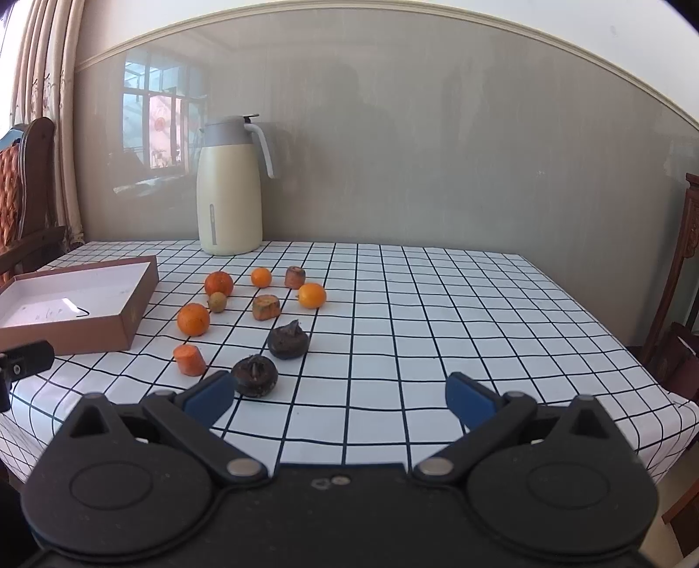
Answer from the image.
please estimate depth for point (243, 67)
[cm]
~57.0cm
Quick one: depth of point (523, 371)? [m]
~0.304m
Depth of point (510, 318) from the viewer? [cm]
~41.2cm
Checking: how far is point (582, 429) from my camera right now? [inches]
~2.7in
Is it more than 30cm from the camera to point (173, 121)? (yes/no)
yes
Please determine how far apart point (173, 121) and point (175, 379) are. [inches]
~25.6in
